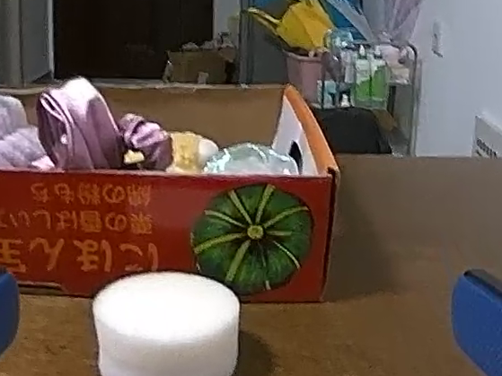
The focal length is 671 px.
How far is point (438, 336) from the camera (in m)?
0.303
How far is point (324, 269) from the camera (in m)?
0.332
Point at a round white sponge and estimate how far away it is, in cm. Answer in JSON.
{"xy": [165, 333], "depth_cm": 25.0}
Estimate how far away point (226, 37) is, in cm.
481.9
